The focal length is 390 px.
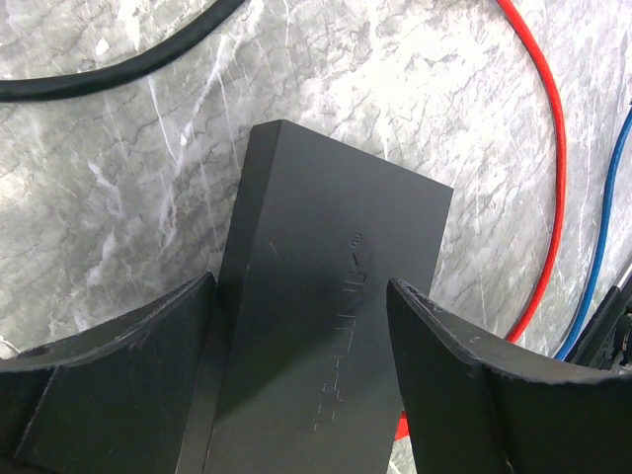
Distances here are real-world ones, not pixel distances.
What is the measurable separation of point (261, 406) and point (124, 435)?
6.8 cm

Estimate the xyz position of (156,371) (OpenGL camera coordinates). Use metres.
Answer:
(-0.041, -0.034, -0.099)

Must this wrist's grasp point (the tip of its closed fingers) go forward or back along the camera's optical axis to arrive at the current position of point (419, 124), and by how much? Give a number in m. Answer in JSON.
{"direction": "forward", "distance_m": 0.056}

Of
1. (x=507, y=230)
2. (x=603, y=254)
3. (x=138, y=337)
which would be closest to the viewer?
(x=138, y=337)

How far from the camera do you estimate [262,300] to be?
138 millimetres

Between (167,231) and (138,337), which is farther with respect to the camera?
(167,231)

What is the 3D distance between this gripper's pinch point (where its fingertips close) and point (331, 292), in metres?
0.014

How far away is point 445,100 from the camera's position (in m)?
0.214

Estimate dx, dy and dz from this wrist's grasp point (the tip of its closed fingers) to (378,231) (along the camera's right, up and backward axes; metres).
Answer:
(0.033, 0.021, -0.014)

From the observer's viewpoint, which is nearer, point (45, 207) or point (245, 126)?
point (45, 207)

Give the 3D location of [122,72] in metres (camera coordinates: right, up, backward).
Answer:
(-0.062, 0.054, -0.124)

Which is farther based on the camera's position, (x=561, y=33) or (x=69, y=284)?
(x=561, y=33)

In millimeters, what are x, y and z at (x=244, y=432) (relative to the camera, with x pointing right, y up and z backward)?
(-26, -71, -142)

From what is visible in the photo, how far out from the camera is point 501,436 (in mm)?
61

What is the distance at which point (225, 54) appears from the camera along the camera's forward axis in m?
0.145

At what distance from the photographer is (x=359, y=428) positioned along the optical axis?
0.173m

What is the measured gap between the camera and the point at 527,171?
270 millimetres

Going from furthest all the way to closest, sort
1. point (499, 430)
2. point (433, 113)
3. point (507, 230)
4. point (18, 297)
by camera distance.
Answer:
point (507, 230)
point (433, 113)
point (18, 297)
point (499, 430)

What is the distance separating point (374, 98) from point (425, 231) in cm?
6.9

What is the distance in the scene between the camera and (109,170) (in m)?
0.129

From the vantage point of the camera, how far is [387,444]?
0.185 meters

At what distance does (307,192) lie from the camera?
0.142m

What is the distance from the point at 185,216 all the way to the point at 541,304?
291 millimetres

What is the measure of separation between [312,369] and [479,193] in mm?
159

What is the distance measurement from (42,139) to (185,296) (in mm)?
65

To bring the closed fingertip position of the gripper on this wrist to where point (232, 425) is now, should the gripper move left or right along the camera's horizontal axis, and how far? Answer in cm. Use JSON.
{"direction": "left", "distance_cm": 2.4}

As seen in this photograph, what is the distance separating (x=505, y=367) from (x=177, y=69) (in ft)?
0.445
